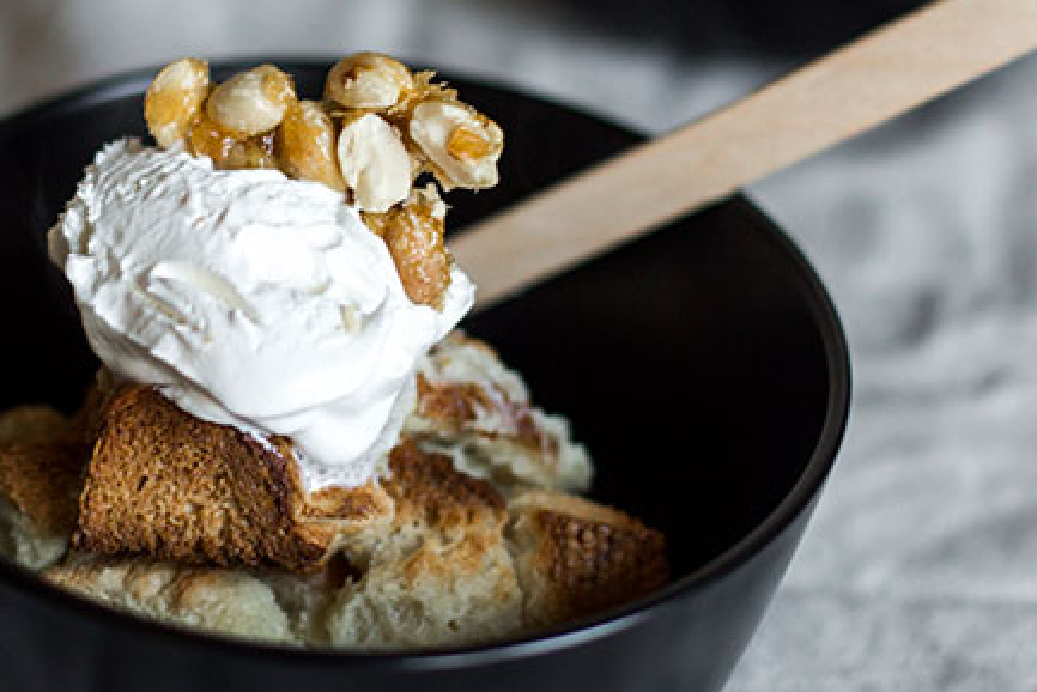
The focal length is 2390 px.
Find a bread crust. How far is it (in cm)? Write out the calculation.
Location: (204, 492)
Edges: (89, 465), (386, 516)
Apparent size = sqrt((386 - 89)**2 + (516 - 465)**2) = 301 px
Real size ~ 4.0 cm
Distance from the camera = focal length * real size / apparent size = 2390 * 4.0 / 301 = 31.8 cm
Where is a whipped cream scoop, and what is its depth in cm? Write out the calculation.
Location: (250, 302)
Edges: (73, 202), (413, 398)
Apparent size = sqrt((413 - 73)**2 + (398 - 202)**2) = 392 px
Real size ~ 4.9 cm
Distance from the camera = focal length * real size / apparent size = 2390 * 4.9 / 392 = 29.9 cm
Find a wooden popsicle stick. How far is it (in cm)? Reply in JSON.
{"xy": [774, 125], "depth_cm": 35.6}
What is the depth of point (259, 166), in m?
0.31
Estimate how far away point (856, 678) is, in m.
0.37
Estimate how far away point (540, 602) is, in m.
0.33
